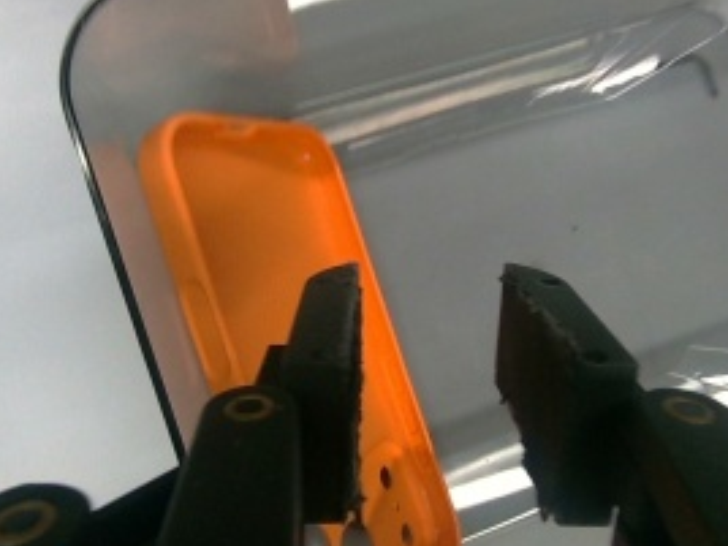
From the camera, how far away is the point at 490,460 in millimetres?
213

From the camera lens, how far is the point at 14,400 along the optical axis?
198 millimetres

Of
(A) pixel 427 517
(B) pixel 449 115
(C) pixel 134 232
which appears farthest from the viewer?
(B) pixel 449 115

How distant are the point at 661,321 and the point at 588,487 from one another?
0.17 meters

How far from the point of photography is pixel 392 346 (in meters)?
0.20

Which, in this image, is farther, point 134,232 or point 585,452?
point 134,232

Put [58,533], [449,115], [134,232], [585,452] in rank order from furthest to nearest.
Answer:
[449,115]
[134,232]
[585,452]
[58,533]

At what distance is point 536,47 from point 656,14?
52 mm

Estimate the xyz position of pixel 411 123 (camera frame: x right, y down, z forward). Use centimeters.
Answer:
(1.7, -5.4, 21.4)

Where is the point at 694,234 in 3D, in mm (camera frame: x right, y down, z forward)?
(128, -15, 225)

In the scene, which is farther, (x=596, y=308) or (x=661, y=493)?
(x=596, y=308)

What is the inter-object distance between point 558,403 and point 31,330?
0.18 metres

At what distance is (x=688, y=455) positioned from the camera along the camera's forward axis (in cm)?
6.2

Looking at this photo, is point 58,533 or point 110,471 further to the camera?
point 110,471

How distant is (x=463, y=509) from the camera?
212 mm

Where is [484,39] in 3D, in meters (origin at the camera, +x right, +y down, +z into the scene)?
(0.045, -0.087, 0.218)

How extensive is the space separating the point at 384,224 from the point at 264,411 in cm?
14.6

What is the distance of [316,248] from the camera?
19.7 centimetres

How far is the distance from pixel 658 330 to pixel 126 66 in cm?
20.0

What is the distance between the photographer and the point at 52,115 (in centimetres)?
20.1

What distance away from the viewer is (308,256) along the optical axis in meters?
0.19

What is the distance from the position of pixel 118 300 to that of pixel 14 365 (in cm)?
3.9

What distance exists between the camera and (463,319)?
0.21 meters
